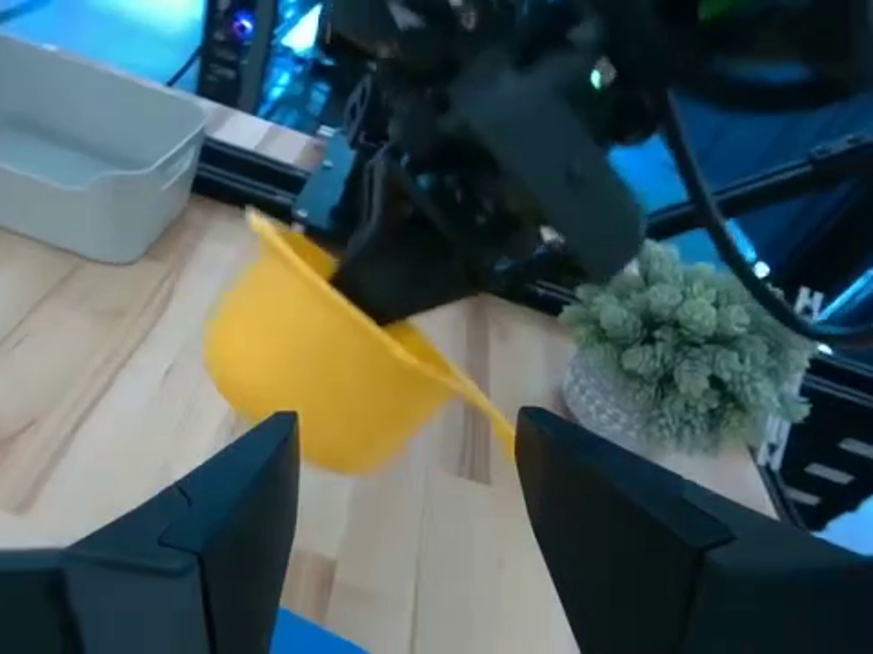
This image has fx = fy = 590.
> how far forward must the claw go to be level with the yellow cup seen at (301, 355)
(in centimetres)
roughly 7.5 centimetres
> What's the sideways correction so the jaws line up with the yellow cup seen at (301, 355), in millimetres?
left: 27 millimetres
